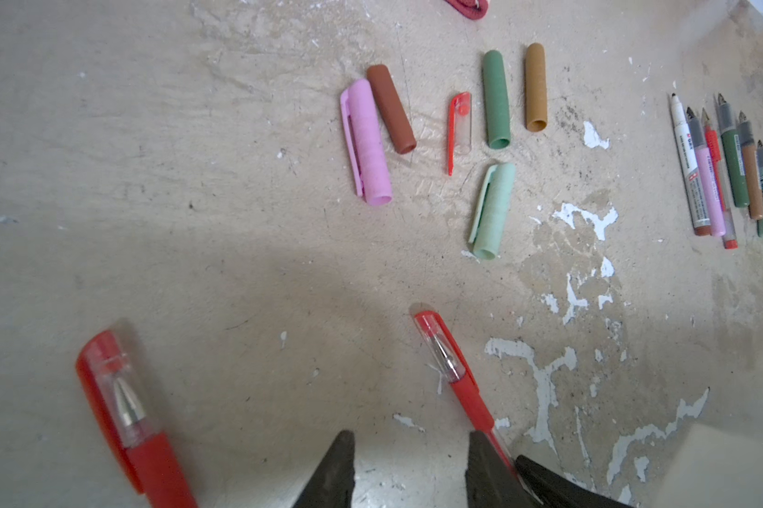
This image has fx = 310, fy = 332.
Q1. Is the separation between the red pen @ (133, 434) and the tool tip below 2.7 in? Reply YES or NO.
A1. NO.

